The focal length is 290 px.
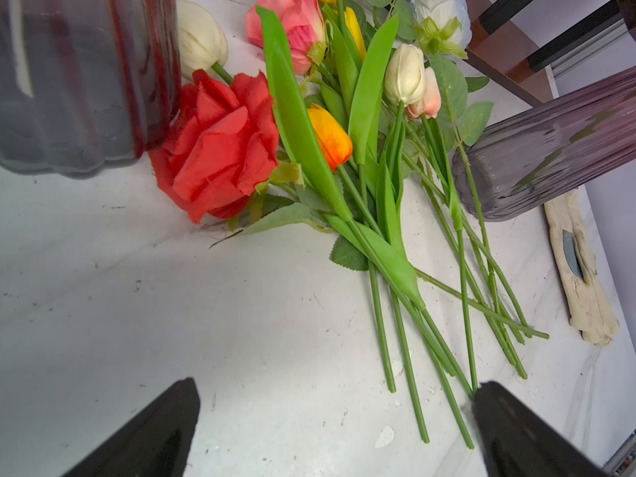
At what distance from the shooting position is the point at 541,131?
0.812ft

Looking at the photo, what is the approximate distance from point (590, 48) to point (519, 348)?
69.0 centimetres

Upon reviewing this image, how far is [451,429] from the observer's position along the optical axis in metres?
0.234

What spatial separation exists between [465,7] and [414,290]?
12.04 inches

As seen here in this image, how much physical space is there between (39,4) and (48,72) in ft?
0.073

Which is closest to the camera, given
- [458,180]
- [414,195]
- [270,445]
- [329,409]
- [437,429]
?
[270,445]

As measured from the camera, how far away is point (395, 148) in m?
0.239

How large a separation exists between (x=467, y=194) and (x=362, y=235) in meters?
0.187

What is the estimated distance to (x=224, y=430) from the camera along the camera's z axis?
6.24 inches

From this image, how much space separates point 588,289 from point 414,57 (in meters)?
0.447

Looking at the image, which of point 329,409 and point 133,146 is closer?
point 133,146

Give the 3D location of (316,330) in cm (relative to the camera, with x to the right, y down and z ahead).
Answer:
(0.0, 5.8, 19.7)

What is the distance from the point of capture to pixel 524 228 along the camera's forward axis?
0.385m

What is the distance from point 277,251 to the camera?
19.7 centimetres

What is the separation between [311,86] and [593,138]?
0.242 m

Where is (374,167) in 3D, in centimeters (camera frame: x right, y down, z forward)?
(4.7, -5.4, 23.0)

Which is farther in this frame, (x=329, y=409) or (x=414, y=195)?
(x=414, y=195)

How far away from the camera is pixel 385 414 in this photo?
0.681ft

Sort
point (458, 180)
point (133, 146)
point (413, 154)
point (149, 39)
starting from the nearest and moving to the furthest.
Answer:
point (149, 39)
point (133, 146)
point (413, 154)
point (458, 180)

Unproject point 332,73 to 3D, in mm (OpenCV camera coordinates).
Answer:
(13, -125, 232)

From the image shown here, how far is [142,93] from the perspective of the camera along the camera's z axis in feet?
0.408

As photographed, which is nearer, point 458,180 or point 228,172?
point 228,172

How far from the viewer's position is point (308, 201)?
0.189m
